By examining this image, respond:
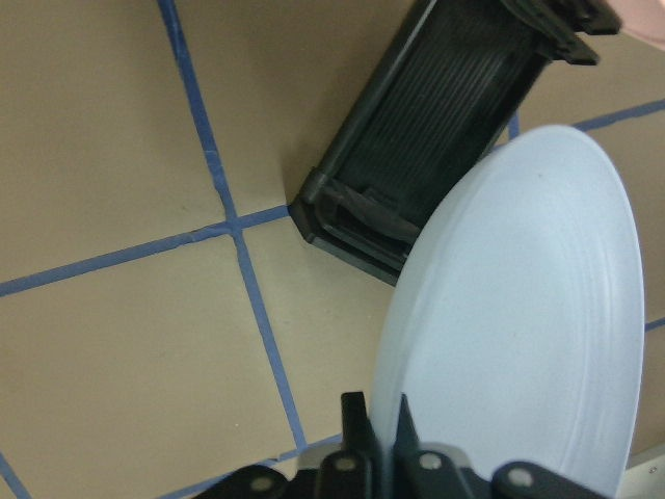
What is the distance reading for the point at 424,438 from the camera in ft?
0.527

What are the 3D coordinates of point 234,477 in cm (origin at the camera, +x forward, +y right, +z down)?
(10.7, -2.2, 5.0)

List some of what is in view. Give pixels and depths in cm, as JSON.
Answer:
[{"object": "blue plate", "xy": [519, 313], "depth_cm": 20.4}]

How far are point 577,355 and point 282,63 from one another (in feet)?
0.851

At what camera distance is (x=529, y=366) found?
21.5 cm

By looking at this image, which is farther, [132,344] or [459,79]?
[132,344]

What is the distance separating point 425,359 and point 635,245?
127mm

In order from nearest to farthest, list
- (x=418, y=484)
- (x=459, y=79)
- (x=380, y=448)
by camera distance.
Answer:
(x=418, y=484) → (x=380, y=448) → (x=459, y=79)

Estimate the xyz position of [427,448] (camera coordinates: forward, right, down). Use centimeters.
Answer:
(12.0, 2.3, 4.9)

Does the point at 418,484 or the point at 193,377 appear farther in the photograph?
the point at 193,377

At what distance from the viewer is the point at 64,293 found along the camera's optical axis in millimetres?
354

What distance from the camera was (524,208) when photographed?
19.0 centimetres

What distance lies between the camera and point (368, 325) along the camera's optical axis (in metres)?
0.430

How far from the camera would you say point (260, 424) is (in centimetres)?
43.6

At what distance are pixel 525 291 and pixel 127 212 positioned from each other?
273 mm

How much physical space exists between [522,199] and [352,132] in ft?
0.595

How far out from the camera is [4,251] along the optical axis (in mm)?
334

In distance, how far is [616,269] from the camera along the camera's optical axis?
9.02 inches
